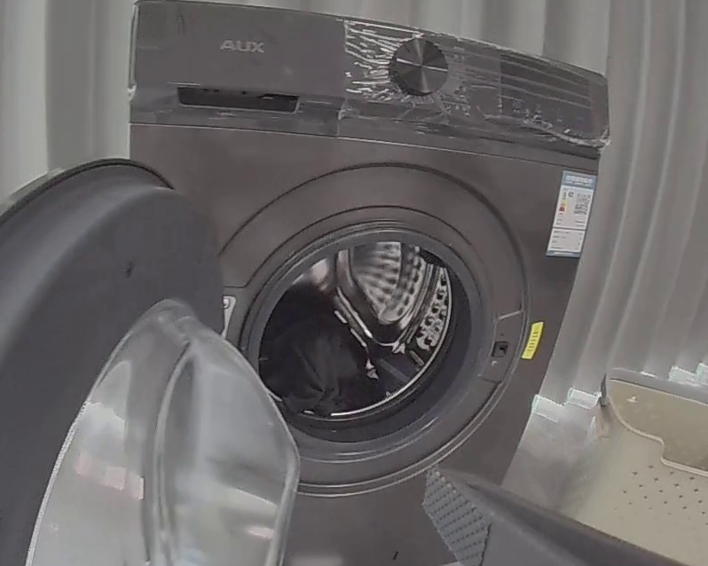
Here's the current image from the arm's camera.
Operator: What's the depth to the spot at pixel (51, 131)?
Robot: 651 mm
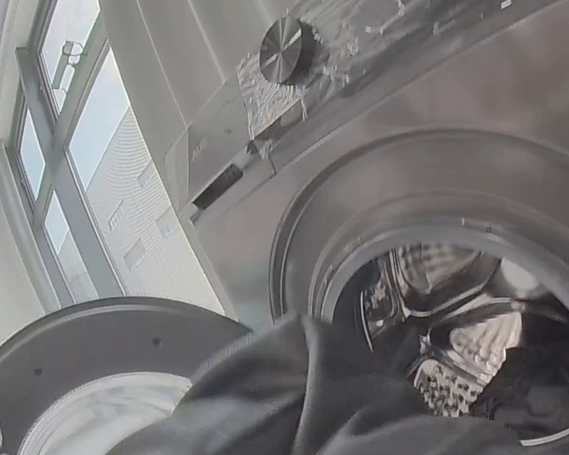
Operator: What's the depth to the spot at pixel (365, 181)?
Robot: 314 mm
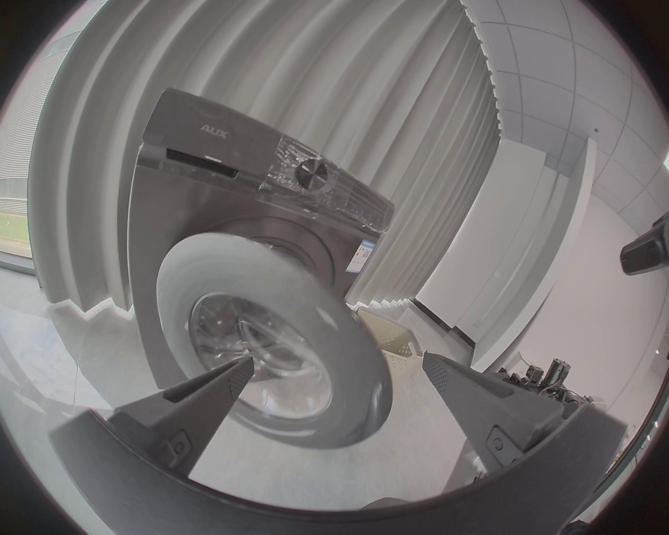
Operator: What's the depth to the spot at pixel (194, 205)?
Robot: 245 mm
